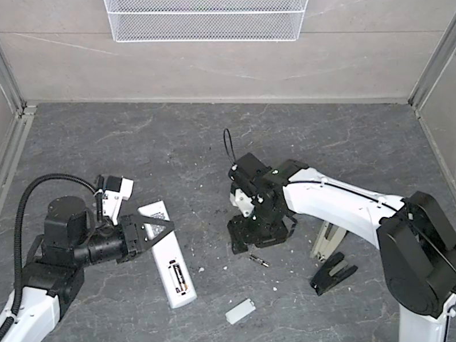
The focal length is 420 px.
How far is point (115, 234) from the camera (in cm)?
69.4
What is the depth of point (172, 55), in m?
1.145
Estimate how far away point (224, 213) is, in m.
0.995
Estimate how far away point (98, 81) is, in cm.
120.9
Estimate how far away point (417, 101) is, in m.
1.241
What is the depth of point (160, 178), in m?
1.065
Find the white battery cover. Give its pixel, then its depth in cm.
(238, 312), 84.9 cm
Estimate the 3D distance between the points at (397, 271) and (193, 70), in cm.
79.6
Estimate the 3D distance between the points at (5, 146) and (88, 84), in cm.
29.4
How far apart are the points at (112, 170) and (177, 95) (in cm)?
31.3
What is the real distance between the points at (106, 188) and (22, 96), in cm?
65.8
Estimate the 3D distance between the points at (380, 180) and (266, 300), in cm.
44.3
